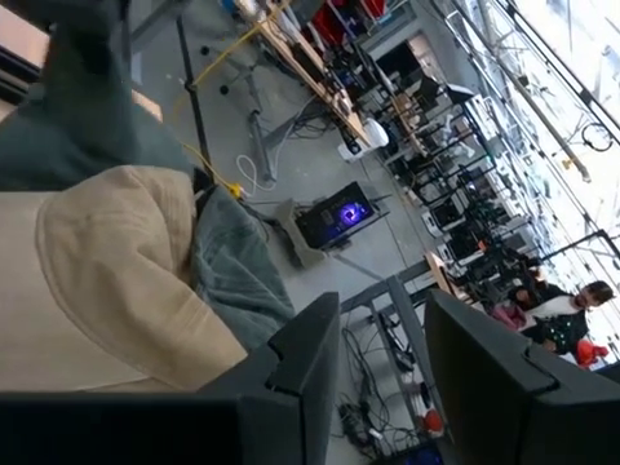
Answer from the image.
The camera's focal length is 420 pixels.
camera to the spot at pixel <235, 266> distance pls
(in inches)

14

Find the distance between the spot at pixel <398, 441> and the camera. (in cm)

243

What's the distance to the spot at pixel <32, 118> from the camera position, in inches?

13

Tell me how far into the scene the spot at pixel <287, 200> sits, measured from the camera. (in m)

3.08

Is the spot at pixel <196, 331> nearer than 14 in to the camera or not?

yep

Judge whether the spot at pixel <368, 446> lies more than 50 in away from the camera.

yep

